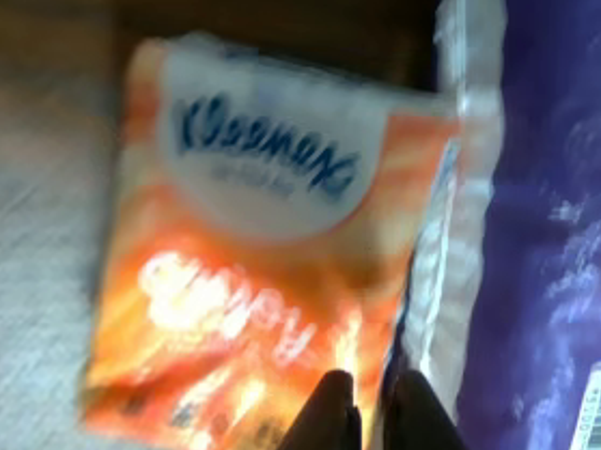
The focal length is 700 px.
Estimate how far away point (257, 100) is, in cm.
11.4
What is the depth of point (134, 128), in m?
0.117
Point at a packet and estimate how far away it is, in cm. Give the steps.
Position in the image: (283, 158)
Opposite edges: (114, 227), (400, 302)
Apparent size = sqrt((400 - 114)**2 + (302 - 227)**2) = 296 px
Physical size ~ 5.0 cm
Depth = focal length * physical size / apparent size = 700 * 5.0 / 296 = 11.8 cm
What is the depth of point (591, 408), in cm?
11.8
